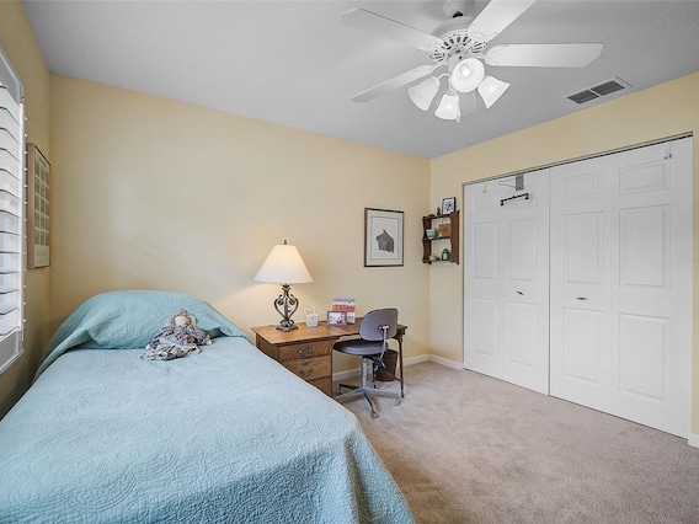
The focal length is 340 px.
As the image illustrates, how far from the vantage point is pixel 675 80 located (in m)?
2.41

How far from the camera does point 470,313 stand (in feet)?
12.7

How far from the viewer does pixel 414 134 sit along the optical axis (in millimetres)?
3415

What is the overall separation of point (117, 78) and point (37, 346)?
6.11ft

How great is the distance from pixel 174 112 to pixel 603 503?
3804 millimetres

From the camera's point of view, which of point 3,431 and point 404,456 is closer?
point 3,431

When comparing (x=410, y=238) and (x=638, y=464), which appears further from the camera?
(x=410, y=238)

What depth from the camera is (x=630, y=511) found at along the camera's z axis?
173cm

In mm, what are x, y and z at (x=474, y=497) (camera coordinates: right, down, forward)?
(666, 1261, 1808)

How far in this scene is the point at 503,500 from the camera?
1797 mm

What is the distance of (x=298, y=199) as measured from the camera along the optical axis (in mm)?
3289

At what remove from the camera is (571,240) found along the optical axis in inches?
120

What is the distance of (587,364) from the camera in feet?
9.66

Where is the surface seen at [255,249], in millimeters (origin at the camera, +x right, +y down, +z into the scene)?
(-861, -117, 3049)

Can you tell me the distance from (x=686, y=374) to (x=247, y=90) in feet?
12.4

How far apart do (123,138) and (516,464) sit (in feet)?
11.6

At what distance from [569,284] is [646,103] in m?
1.50

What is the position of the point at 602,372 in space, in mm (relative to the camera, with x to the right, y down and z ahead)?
(2119, 924, 2854)

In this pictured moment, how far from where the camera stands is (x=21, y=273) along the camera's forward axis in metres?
1.45

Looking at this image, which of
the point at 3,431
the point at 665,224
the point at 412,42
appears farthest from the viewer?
the point at 665,224

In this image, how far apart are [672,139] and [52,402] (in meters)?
3.90

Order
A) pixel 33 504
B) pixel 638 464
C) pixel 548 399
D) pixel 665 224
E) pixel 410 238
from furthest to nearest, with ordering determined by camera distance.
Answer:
pixel 410 238 → pixel 548 399 → pixel 665 224 → pixel 638 464 → pixel 33 504

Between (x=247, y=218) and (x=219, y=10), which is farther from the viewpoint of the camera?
(x=247, y=218)
